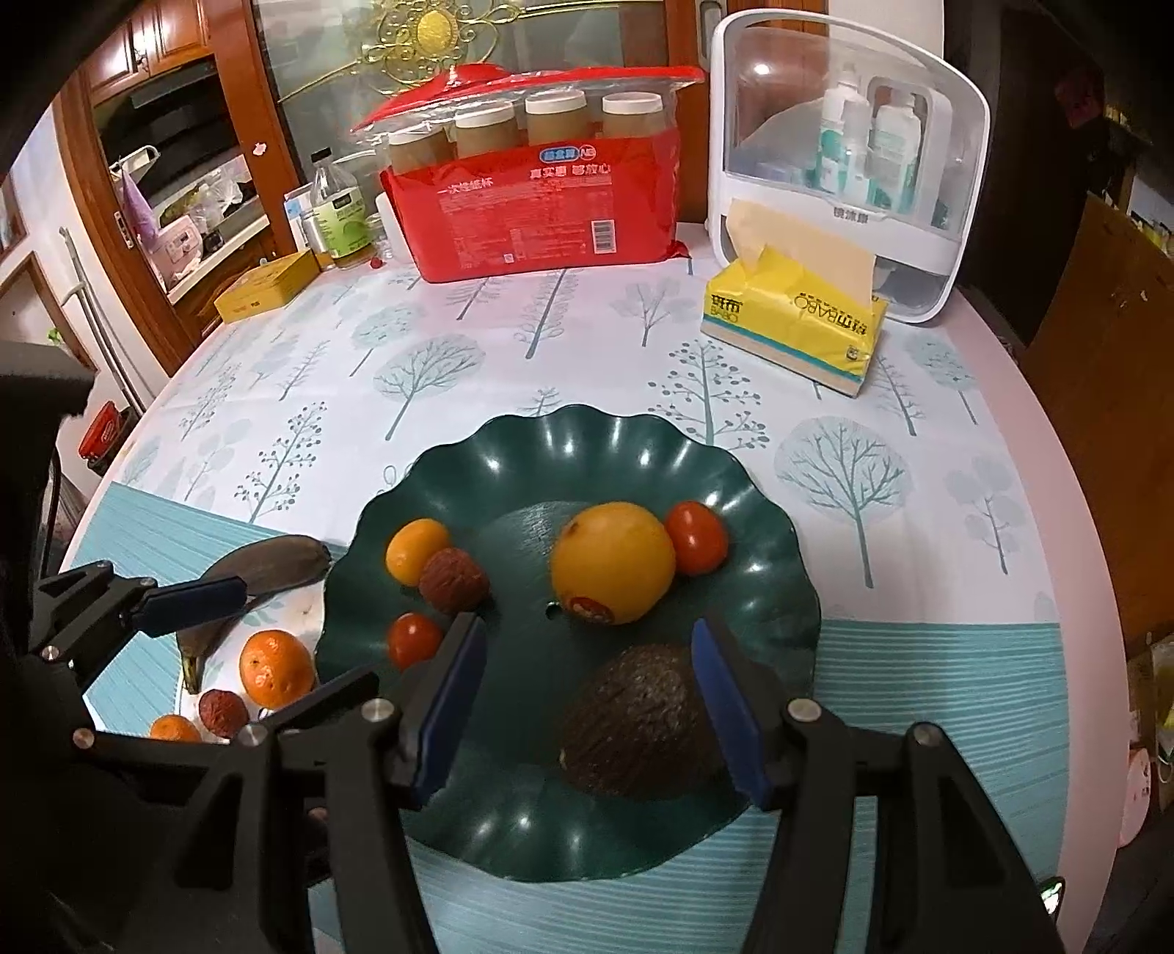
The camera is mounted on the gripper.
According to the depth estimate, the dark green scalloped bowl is 10 inches from the camera.
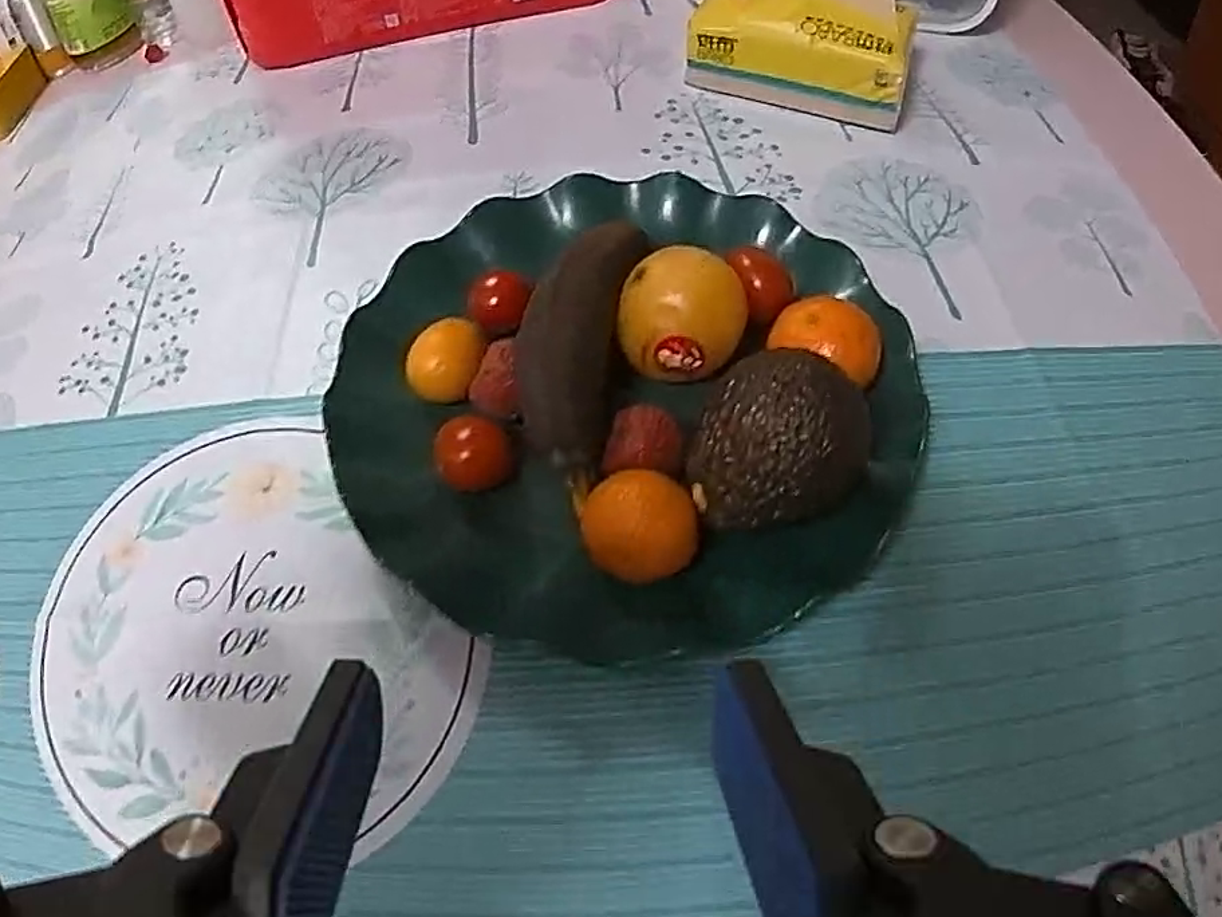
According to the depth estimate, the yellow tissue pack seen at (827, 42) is 16 inches from the camera.
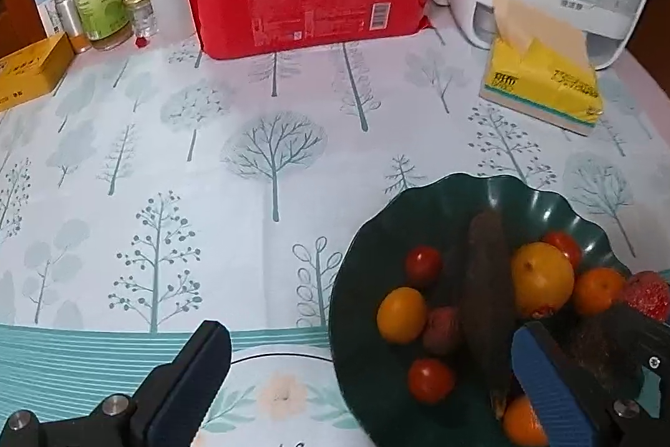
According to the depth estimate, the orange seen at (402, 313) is 9 inches from the camera.
